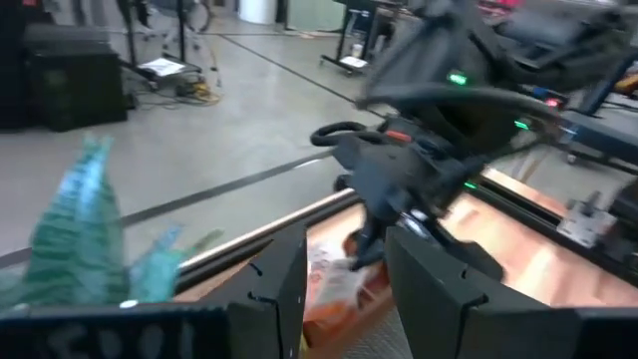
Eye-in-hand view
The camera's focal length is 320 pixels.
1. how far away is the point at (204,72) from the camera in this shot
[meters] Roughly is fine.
3.41 meters.
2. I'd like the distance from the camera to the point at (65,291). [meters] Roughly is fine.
0.18 meters.
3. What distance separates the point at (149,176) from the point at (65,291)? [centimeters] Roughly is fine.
197 centimeters.
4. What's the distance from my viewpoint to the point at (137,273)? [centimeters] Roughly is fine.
19 centimeters.
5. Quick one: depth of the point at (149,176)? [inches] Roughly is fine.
76 inches.
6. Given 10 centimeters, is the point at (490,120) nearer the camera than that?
No.
